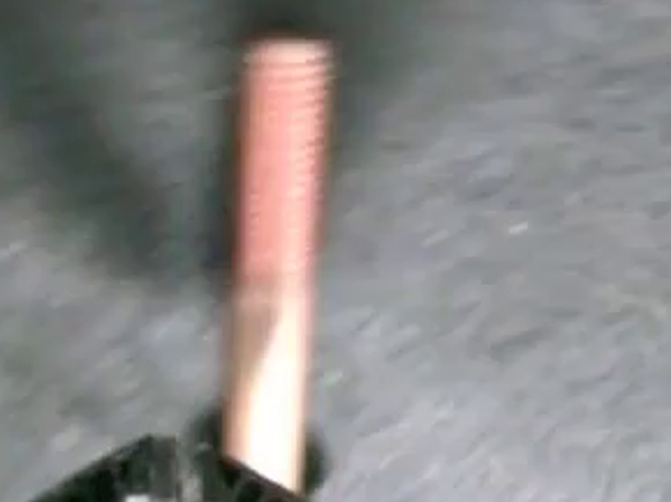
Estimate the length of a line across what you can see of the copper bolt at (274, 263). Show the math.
Physical span ≈ 1.1 cm
Edge pixels: (232, 261), (313, 266)
Span in pixels = √((313 − 232)² + (266 − 261)²) = 81 px
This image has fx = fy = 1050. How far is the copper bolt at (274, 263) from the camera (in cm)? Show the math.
Distance = focal length × physical span ÷ span in pixels = 1050 × 1.1 ÷ 81 = 14.3 cm
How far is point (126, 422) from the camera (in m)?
0.15
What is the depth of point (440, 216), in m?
0.14
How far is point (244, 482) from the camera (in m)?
0.12
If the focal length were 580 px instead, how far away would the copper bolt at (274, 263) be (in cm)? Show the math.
Distance = focal length × physical span ÷ span in pixels = 580 × 1.1 ÷ 81 = 7.9 cm
